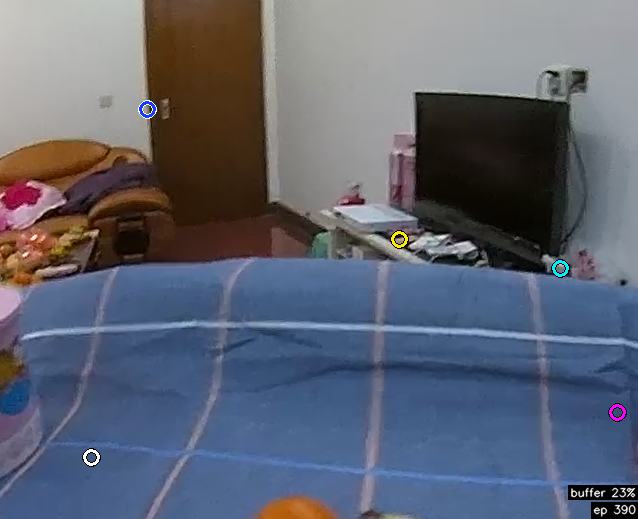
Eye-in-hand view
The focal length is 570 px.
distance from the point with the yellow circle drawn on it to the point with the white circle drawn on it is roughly 1.78 m
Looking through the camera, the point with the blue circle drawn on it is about 4.03 m away.
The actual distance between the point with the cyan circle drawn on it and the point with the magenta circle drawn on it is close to 1.22 m.
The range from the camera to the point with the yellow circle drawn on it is 1.99 m.
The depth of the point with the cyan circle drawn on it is 1.39 m.
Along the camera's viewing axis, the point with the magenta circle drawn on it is 0.27 m out.
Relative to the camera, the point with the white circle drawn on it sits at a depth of 0.26 m.
